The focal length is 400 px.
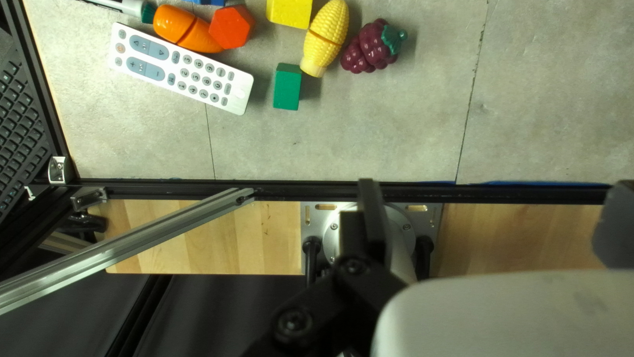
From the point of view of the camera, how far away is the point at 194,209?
0.451m

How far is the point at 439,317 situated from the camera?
0.073 metres

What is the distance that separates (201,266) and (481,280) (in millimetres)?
551

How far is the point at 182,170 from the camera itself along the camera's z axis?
508 millimetres

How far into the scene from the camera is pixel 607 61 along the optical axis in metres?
0.435

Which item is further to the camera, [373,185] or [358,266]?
[373,185]

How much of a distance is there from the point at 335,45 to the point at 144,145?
265 millimetres

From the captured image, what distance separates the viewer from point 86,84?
0.457 metres

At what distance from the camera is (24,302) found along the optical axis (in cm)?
32.6

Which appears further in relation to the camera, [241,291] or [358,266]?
[241,291]

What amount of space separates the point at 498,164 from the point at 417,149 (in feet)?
0.345

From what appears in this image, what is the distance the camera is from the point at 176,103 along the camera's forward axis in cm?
46.7

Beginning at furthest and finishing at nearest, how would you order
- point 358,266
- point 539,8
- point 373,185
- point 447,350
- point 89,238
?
point 89,238 → point 539,8 → point 373,185 → point 358,266 → point 447,350

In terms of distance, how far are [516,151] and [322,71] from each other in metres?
0.261

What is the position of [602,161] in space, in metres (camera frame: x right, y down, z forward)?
(0.356, -0.021, 0.492)

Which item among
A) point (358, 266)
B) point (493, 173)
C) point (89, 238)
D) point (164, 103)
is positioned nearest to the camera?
point (358, 266)

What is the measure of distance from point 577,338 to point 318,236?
0.485m

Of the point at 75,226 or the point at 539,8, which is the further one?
the point at 75,226

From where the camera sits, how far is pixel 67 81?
45.5 centimetres

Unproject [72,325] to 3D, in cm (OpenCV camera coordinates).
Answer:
(-62.0, 37.2, 101.8)

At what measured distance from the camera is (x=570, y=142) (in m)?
0.481

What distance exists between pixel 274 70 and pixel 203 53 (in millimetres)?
79

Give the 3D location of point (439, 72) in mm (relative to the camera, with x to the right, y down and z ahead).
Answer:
(137, -118, 445)
